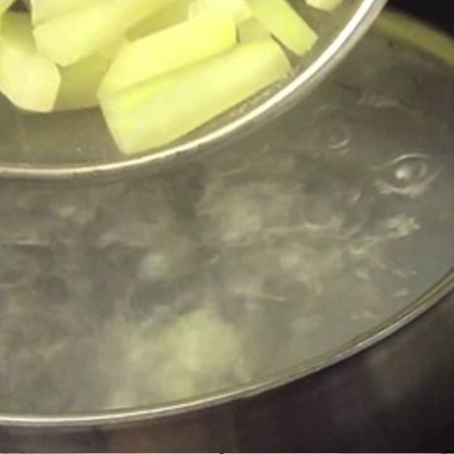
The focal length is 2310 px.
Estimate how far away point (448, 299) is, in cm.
70.4
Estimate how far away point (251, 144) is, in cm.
84.8
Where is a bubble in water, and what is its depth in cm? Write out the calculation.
Pixel: (407, 175)
Edges: (374, 184), (436, 167)
Apparent size = sqrt((436 - 374)^2 + (184 - 167)^2) = 64 px
Actual size: about 2.3 cm
Distance = focal length * actual size / apparent size = 2310 * 2.3 / 64 = 83.0 cm
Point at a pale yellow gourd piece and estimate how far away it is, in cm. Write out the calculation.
Pixel: (190, 96)
Edges: (110, 130), (284, 55)
Apparent size = sqrt((284 - 110)^2 + (130 - 55)^2) = 189 px
Actual size: about 6.1 cm
Distance = focal length * actual size / apparent size = 2310 * 6.1 / 189 = 74.6 cm
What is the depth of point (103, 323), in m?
0.77
